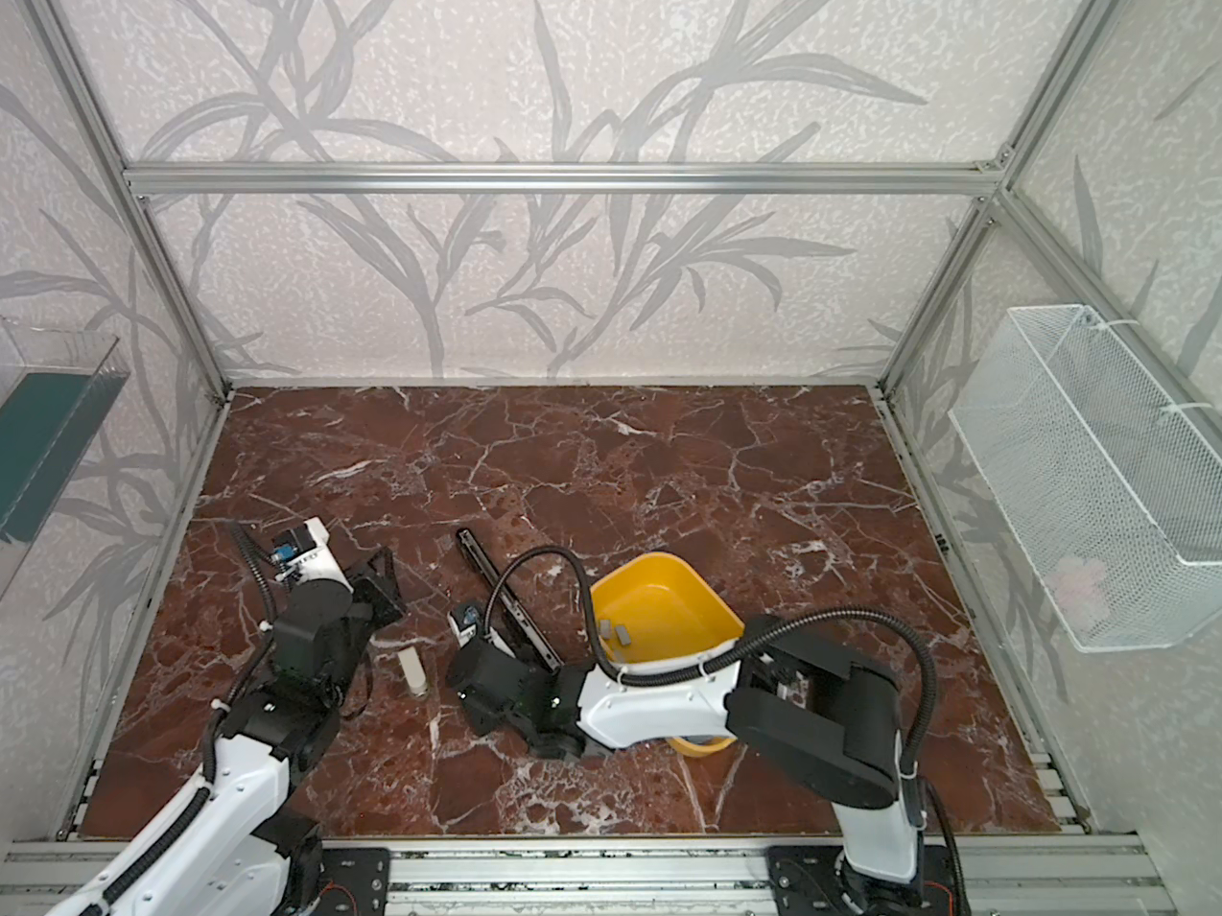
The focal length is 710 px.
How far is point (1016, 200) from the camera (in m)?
0.95
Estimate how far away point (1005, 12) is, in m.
0.83
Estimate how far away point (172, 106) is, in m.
0.90
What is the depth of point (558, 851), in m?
0.79
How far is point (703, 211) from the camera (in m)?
1.04
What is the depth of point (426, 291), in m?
1.14
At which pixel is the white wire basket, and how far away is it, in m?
(1119, 549), 0.782 m
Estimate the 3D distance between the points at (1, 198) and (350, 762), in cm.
74.4
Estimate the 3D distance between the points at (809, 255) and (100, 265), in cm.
101.8
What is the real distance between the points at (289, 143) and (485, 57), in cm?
28.9
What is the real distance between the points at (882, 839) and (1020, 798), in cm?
36.2
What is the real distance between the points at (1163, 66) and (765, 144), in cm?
40.9
